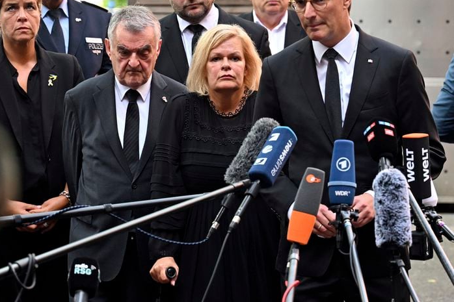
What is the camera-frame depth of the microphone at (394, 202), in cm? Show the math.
Opposite edges: (390, 167), (394, 244)
Actual size across the view ≈ 29.2 cm
Size in the image = √((394 - 390)² + (244 - 167)²) = 77 px
Focal length ≈ 1490 px
Distance = focal length · actual size / size in the image = 1490 · 29.2 / 77 = 565.0 cm
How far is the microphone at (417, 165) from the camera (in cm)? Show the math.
Opposite edges: (414, 133), (424, 205)
Actual size across the view ≈ 31.1 cm
Size in the image = √((424 - 414)² + (205 - 133)²) = 73 px
Distance = focal length · actual size / size in the image = 1490 · 31.1 / 73 = 634.8 cm
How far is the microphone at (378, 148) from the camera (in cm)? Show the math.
Opposite edges: (377, 120), (388, 168)
Actual size across the view ≈ 20.3 cm
Size in the image = √((388 - 377)² + (168 - 120)²) = 49 px
Distance = focal length · actual size / size in the image = 1490 · 20.3 / 49 = 617.3 cm
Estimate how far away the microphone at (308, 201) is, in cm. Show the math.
Opposite edges: (315, 168), (295, 243)
Actual size across the view ≈ 29.8 cm
Size in the image = √((315 - 295)² + (243 - 168)²) = 78 px
Distance = focal length · actual size / size in the image = 1490 · 29.8 / 78 = 569.3 cm
